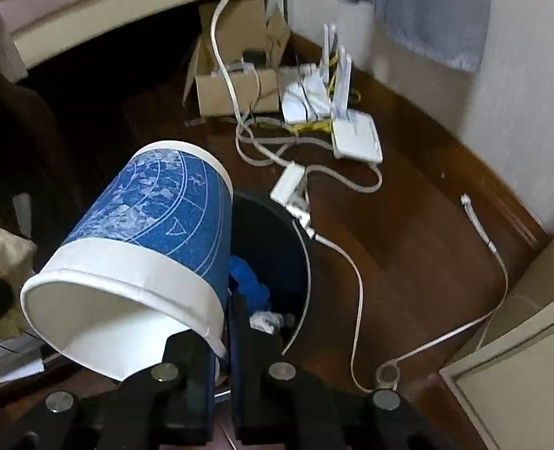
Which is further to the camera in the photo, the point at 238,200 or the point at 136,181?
the point at 238,200

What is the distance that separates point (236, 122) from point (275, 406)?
0.786 m

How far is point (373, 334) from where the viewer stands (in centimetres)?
52.0

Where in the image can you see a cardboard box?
[235,76]

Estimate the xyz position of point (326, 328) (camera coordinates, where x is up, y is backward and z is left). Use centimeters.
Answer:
(-16.5, -52.7, -8.3)

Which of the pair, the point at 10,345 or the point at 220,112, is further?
the point at 220,112

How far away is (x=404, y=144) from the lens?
29.88 inches

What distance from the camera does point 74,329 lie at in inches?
4.27

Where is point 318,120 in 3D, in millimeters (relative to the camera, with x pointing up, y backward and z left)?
(238, -753, -100)

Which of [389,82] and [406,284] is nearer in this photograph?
[406,284]

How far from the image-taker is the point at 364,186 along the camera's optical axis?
68.6cm

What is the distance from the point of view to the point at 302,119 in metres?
0.769

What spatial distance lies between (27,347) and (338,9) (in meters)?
0.963

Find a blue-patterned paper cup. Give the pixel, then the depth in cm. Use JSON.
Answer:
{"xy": [147, 254], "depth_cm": 8.6}

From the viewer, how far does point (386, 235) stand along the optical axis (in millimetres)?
626

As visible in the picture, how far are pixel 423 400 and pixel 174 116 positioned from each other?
83.7cm

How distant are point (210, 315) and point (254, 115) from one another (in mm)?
774

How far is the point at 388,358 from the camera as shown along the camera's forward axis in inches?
19.59

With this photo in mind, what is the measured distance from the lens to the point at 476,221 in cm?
63.7
